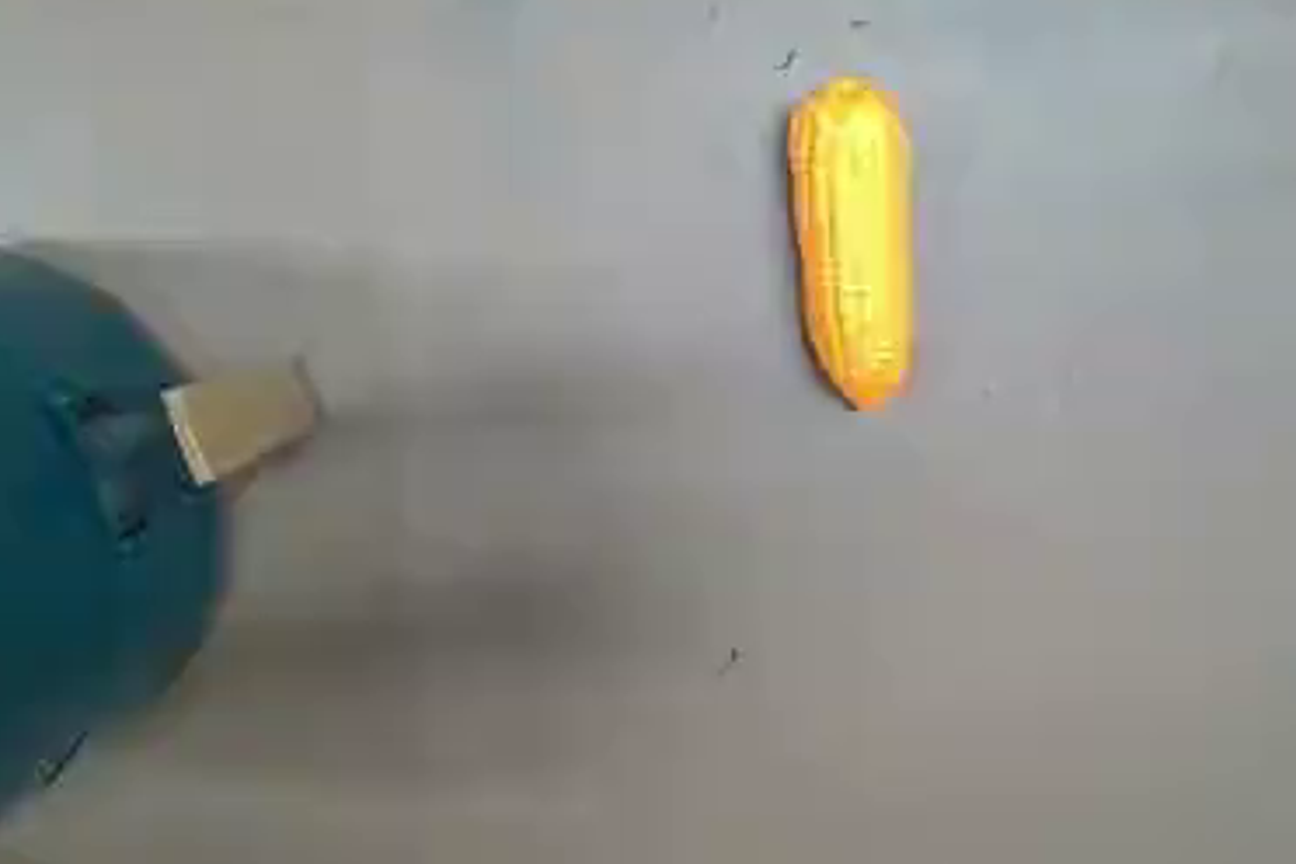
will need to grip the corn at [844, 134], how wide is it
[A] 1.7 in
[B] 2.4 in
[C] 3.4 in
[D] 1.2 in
[A]

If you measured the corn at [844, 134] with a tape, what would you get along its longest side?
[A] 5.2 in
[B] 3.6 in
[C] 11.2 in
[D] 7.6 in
[A]

